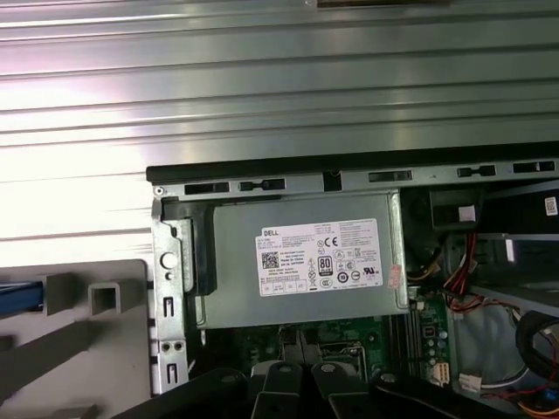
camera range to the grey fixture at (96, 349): 358 mm
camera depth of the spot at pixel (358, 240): 217 mm
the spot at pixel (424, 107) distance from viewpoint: 385 mm
